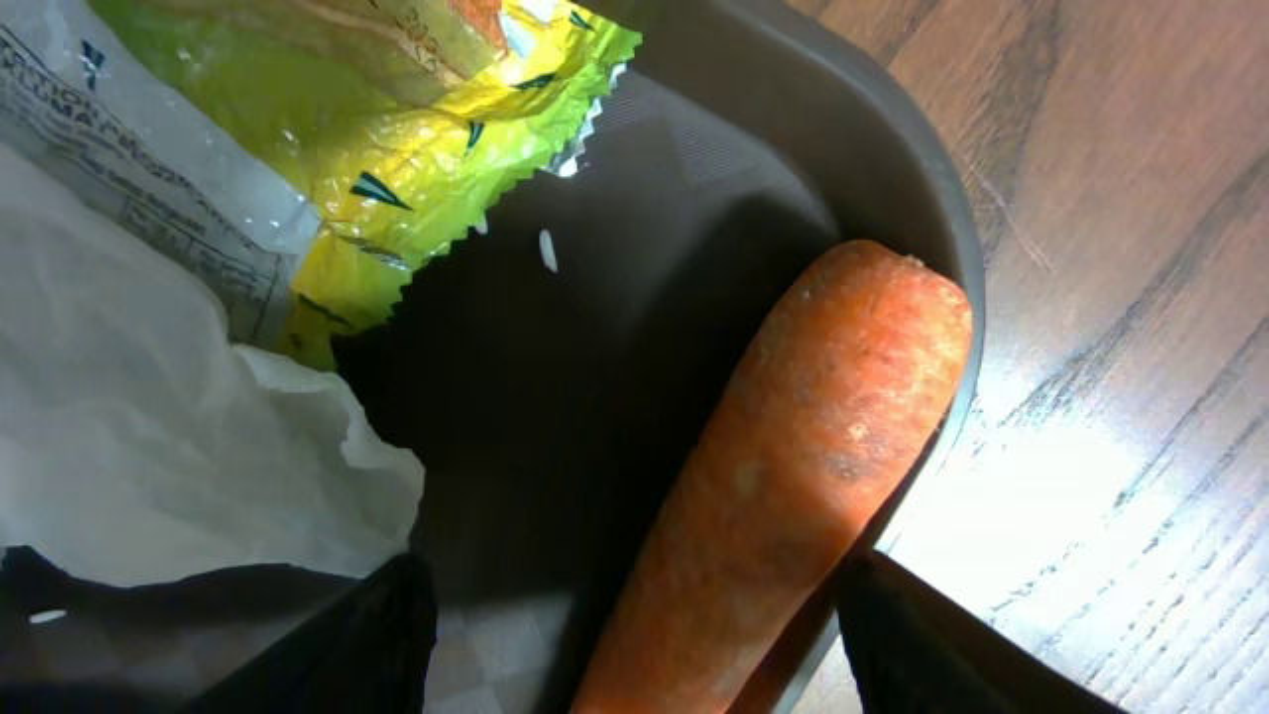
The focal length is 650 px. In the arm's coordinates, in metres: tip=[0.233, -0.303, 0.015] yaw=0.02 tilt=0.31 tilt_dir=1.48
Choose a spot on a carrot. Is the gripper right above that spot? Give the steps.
Carrot: at (843, 383)
Where the gripper would land: (631, 564)
Gap right in the picture ≈ 0.027 m
Gap up in the picture ≈ 0.031 m
Picture right, in the arm's axes = (cos(yaw), sin(yaw)) = (cos(0.02), sin(0.02)) = (1.000, 0.020)
Picture up, in the arm's axes = (-sin(yaw), cos(yaw)) = (-0.020, 1.000)
Move = gap right × picture right + gap up × picture up = 0.027 × (1.000, 0.020) + 0.031 × (-0.020, 1.000) = (0.026, 0.032) m
Goal = tip + move = (0.233, -0.303) + (0.026, 0.032) = (0.259, -0.271) m
Distance to move = √(0.026² + 0.032²) = 0.041 m
Lined up (within 0.02 m)? 0.041 ≥ 0.02, so no
